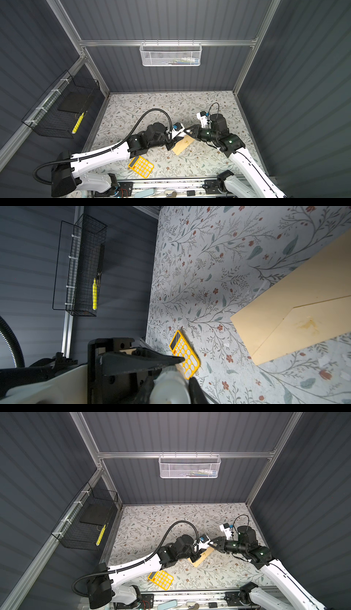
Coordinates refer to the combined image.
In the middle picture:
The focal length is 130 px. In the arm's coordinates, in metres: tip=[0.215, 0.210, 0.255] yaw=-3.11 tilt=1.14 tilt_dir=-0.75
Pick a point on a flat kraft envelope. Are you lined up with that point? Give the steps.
Flat kraft envelope: at (293, 292)
Going straight down, the gripper lands at: (288, 359)
Error right in the image ≈ 0.026 m
Error up in the image ≈ 0.103 m
Image right, in the arm's axes = (cos(yaw), sin(yaw)) = (cos(-3.11), sin(-3.11)) = (-1.000, -0.032)
Image up, in the arm's axes = (-sin(yaw), cos(yaw)) = (0.032, -1.000)
Move = error right × image right + error up × image up = 0.026 × (-1.000, -0.032) + 0.103 × (0.032, -1.000) = (-0.023, -0.104) m
Target = tip + move = (0.215, 0.210) + (-0.023, -0.104) = (0.192, 0.106) m
Length of the move = √((-0.023)² + (-0.104)²) = 0.107 m
Lined up (within 0.02 m)? 0.107 ≥ 0.02, so no
